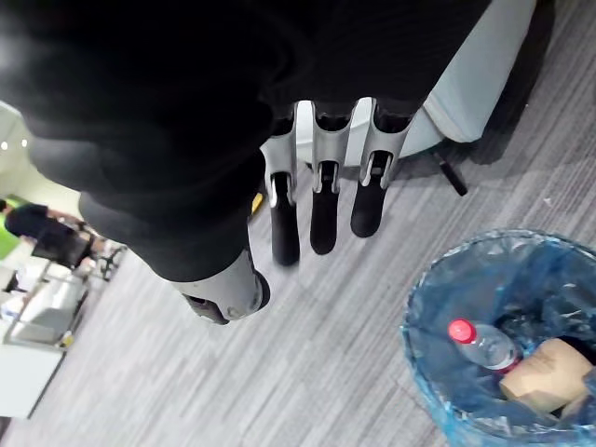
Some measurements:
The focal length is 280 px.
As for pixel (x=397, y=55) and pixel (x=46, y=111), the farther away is pixel (x=397, y=55).
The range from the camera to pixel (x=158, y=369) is 1359 mm.
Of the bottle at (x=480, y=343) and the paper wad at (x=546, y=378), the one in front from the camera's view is the paper wad.
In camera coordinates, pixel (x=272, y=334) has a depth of 926 mm.
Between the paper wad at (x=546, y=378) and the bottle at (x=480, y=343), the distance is 77 mm.
